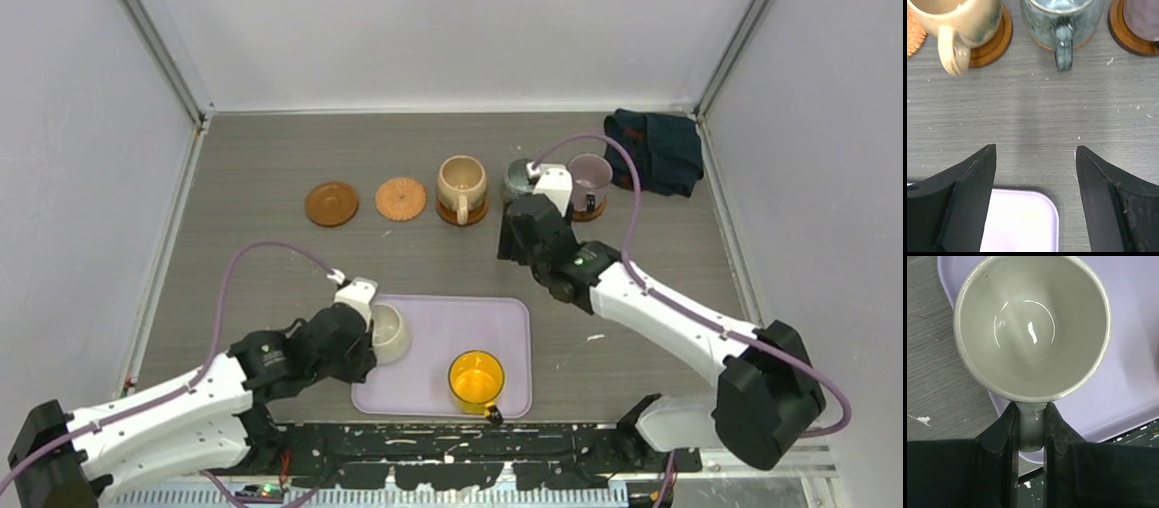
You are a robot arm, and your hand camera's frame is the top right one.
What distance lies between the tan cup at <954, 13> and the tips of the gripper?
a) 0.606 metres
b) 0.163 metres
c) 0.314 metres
b
